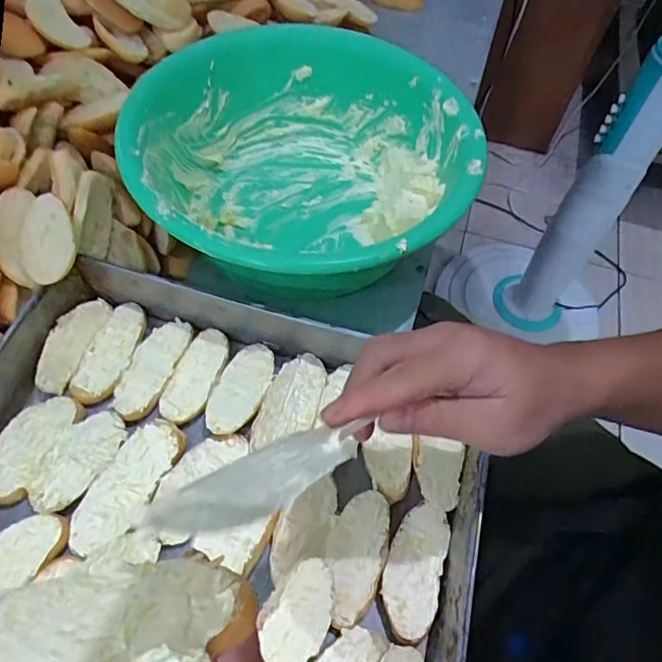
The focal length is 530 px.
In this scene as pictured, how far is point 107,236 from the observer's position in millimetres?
463

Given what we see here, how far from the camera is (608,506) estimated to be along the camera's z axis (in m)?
0.396

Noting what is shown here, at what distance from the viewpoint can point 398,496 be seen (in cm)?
39.8

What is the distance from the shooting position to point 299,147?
23.79 inches

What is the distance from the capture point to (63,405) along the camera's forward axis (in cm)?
41.4

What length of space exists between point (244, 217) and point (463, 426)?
36.1 cm

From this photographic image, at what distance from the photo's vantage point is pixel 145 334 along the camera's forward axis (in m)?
0.465

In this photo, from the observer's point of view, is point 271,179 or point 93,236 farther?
point 271,179

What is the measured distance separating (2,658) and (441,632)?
275mm

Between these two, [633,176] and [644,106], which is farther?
[633,176]

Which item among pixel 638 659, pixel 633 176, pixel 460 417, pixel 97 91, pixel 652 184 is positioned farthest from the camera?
pixel 652 184

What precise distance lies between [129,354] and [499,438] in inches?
12.38

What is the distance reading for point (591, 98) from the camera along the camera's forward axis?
1392mm

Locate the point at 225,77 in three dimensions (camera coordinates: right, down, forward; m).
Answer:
(-0.108, -0.261, 0.540)

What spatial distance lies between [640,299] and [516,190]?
0.430 metres

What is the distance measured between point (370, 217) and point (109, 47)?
32.3 centimetres

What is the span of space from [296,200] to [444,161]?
0.159 meters

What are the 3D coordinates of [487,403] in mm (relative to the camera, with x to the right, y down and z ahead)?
(77, 36, 259)

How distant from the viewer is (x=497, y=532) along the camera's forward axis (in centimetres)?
42.0

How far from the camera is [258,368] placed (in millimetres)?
439

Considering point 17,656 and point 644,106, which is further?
point 644,106

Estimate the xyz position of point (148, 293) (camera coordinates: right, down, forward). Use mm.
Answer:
(-155, -32, 448)

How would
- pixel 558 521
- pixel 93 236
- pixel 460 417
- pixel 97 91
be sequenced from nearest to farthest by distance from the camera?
pixel 460 417, pixel 558 521, pixel 93 236, pixel 97 91
